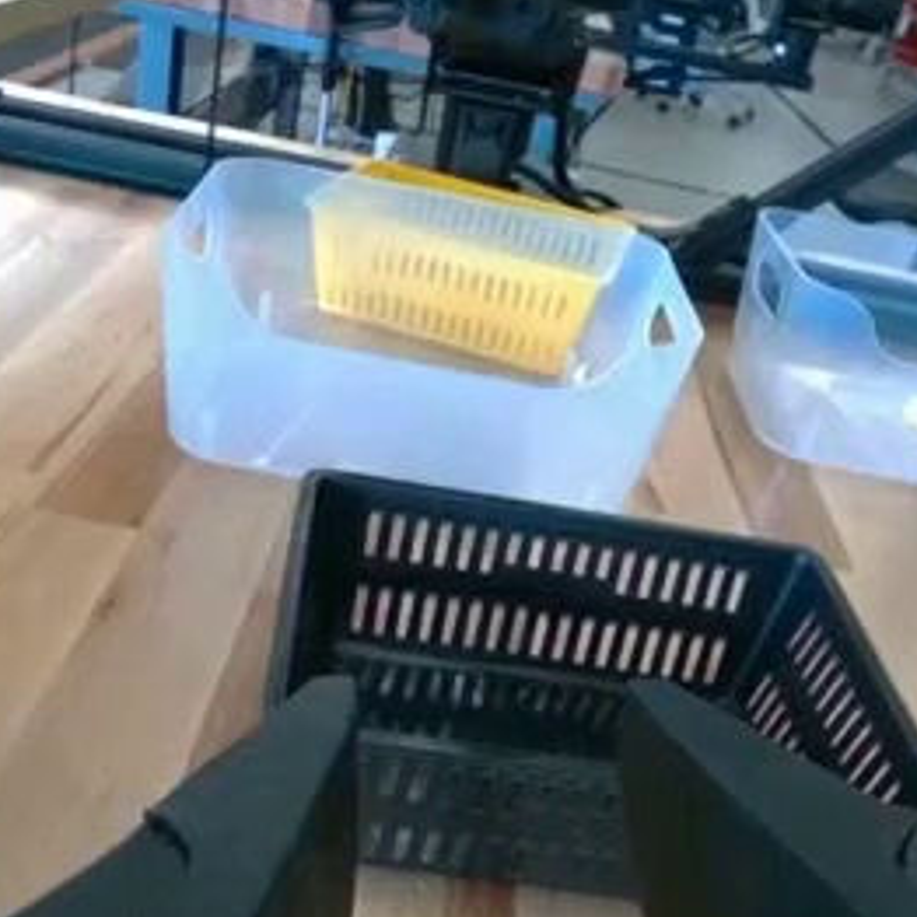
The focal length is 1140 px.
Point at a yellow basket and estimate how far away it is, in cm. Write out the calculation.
Position in the image: (456, 264)
Endpoints: (313, 228), (595, 300)
Size in pixels = √((595 - 313)² + (300 - 228)²) = 291 px
True size ≈ 13.6 cm
Depth = focal length × true size / size in pixels = 1140 × 13.6 / 291 = 53.3 cm
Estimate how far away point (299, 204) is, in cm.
51.9
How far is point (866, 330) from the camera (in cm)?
48.4
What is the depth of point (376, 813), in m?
0.257
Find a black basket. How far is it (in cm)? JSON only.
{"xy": [488, 603], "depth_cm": 34.0}
